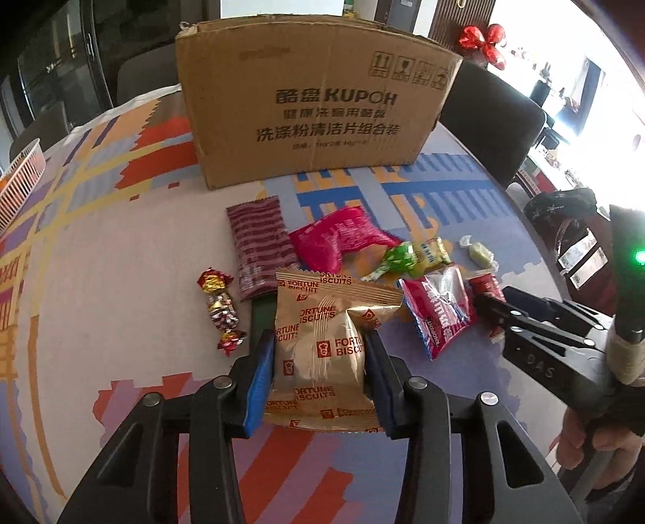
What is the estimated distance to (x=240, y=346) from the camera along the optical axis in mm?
151

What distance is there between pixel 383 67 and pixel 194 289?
226mm

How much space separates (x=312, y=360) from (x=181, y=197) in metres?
0.205

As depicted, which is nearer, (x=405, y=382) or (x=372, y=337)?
(x=405, y=382)

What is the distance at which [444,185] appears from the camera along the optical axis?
0.833 feet

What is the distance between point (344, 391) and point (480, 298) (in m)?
0.143

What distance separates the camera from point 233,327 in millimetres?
148

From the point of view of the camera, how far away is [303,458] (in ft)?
0.401

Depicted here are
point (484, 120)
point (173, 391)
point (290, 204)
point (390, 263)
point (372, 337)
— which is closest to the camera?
point (372, 337)

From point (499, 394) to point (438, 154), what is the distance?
300 millimetres

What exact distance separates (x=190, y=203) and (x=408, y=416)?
233mm

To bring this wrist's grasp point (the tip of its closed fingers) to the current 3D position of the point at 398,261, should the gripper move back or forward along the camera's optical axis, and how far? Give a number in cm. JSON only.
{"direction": "forward", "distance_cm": 4.2}

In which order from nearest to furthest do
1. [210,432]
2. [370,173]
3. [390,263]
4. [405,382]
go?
1. [210,432]
2. [405,382]
3. [390,263]
4. [370,173]

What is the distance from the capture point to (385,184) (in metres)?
0.239

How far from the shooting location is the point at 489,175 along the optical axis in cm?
28.5

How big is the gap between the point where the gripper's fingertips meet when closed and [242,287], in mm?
65

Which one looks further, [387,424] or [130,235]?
[130,235]

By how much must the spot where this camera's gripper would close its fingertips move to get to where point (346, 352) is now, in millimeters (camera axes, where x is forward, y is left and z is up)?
(-34, -11, 3)

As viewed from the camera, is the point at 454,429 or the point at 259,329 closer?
the point at 454,429

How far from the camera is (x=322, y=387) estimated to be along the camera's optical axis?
0.093 meters

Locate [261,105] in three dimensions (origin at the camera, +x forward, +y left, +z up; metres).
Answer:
(0.150, 0.043, 0.126)

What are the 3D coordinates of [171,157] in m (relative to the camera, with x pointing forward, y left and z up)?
(0.239, 0.181, 0.142)

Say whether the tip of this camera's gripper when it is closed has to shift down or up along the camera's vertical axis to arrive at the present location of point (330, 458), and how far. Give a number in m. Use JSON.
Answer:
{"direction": "down", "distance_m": 0.080}

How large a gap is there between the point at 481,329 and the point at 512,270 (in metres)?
0.095

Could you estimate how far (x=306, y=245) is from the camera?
17.5cm

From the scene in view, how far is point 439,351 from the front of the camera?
14.2cm

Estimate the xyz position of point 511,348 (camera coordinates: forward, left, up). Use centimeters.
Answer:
(10.5, -10.9, -4.2)
